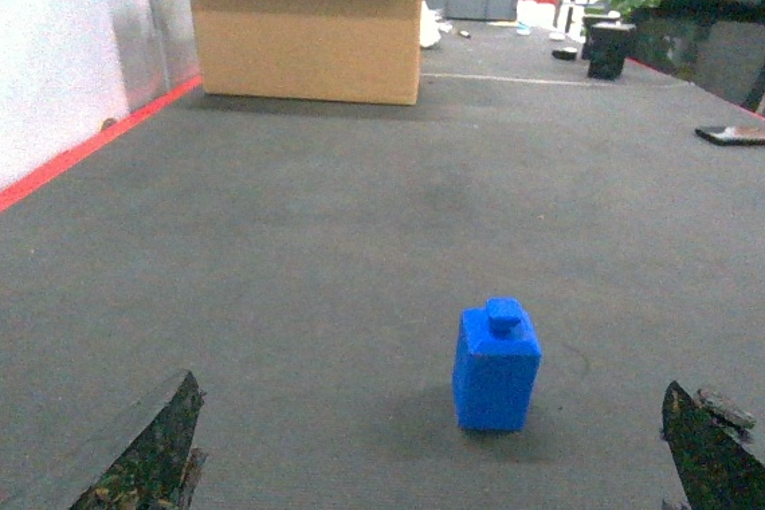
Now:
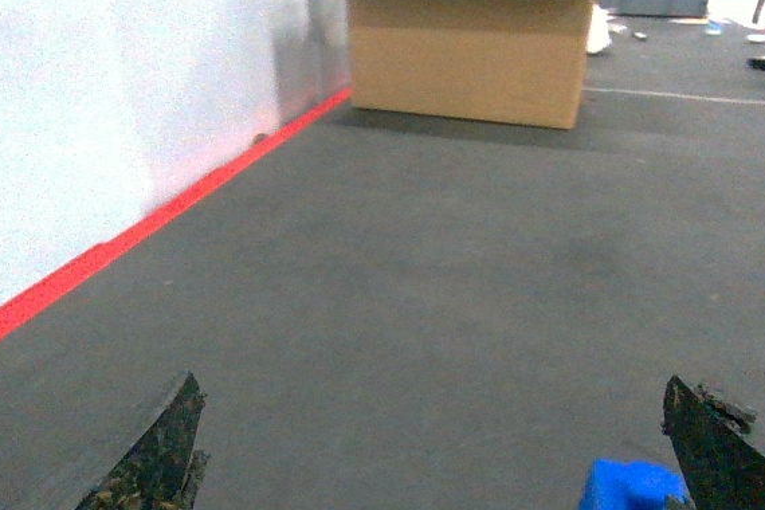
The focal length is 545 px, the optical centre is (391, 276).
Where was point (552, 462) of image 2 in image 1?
[430, 341]
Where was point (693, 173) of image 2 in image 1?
[518, 134]
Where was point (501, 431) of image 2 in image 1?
[384, 326]
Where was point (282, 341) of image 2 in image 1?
[168, 285]
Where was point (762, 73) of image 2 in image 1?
[563, 61]
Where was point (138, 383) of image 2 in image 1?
[18, 336]
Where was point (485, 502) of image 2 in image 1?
[378, 376]
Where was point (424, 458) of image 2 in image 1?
[321, 354]
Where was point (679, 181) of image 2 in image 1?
[508, 140]
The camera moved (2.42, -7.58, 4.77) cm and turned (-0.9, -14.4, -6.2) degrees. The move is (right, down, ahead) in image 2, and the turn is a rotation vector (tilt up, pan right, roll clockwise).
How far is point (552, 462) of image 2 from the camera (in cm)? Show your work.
Match in image 1: (430, 341)
Lens distortion: small
Without the rotation = (430, 341) rotated by (0.9, 14.4, 6.2) degrees = (565, 347)
Shift in y = 347 − 462 = -115 px
Pixels from centre = 347 − 276 = 71 px
Depth = (focal length × move down − pixels from centre × move ahead) / shift = (545 × (-7.58) − 71 × 4.77) / (-115) = (-4131.1 − 338.67) / (-115) = -4469.77 / (-115) = 38.9 cm
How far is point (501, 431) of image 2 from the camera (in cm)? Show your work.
Match in image 1: (384, 326)
Lens distortion: small
Without the rotation = (384, 326) rotated by (0.9, 14.4, 6.2) degrees = (518, 325)
Shift in y = 325 − 431 = -106 px
Pixels from centre = 325 − 276 = 49 px
Depth = (focal length × move down − pixels from centre × move ahead) / shift = (545 × (-7.58) − 49 × 4.77) / (-106) = (-4131.1 − 233.73) / (-106) = -4364.83 / (-106) = 41.2 cm
